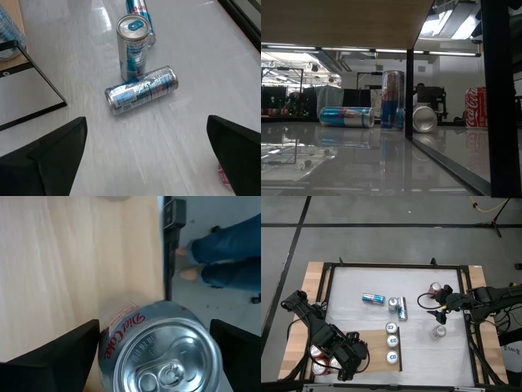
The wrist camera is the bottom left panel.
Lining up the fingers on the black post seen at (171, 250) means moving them 2 inches to the right and 1 inch up.
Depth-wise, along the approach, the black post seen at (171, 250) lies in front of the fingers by 10 inches.
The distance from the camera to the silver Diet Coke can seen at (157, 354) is 3 inches.
